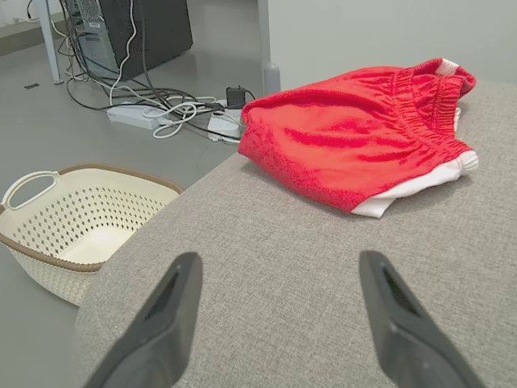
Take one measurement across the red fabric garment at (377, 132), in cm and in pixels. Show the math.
Physical size: about 16.1 cm
Edges: (262, 167), (455, 110)
Size in the image = sqrt((455 - 262)^2 + (167 - 110)^2) = 201 px
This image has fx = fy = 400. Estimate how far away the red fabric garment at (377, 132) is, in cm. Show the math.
Depth = focal length * physical size / size in the image = 400 * 16.1 / 201 = 32.0 cm
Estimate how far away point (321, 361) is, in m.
0.193
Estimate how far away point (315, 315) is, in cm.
21.0
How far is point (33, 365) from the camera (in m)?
0.605
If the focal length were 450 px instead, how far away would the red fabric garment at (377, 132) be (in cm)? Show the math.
Depth = focal length * physical size / size in the image = 450 * 16.1 / 201 = 36.0 cm
